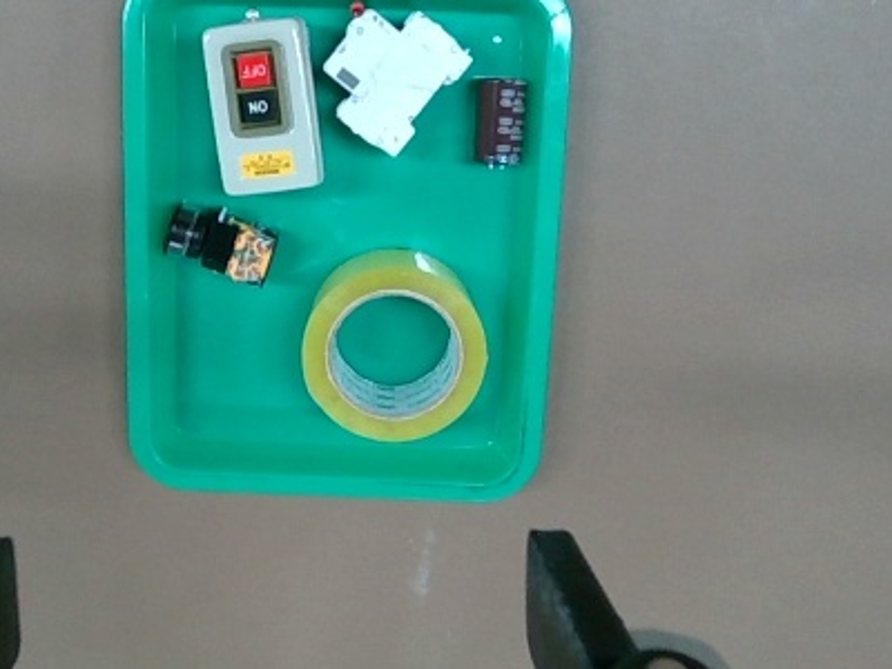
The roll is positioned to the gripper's right.
